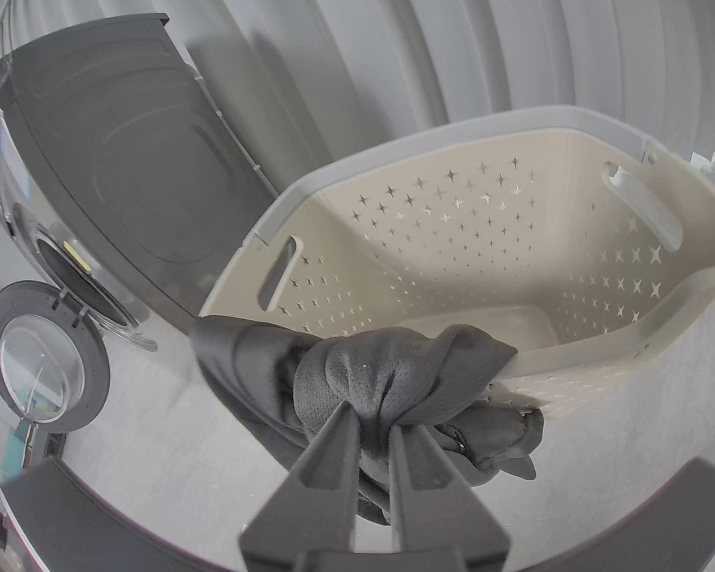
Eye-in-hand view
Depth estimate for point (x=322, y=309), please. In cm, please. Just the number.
32.8
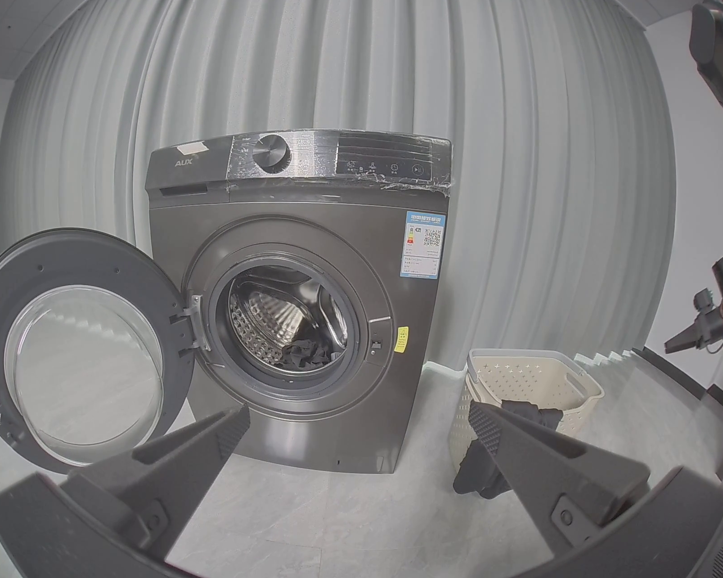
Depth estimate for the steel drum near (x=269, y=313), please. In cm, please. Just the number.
73.4
